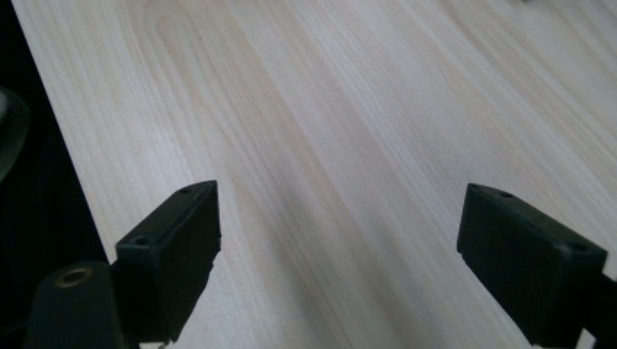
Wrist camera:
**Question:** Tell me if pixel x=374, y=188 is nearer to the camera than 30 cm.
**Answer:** yes

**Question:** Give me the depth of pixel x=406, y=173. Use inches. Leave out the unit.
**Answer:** 5.8

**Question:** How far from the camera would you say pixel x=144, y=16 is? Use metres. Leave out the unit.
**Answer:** 0.175

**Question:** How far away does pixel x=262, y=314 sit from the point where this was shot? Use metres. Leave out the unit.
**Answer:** 0.136

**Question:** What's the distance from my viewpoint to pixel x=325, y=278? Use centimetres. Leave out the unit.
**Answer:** 13.8

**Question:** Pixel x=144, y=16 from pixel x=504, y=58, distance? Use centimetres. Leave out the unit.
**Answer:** 19.3

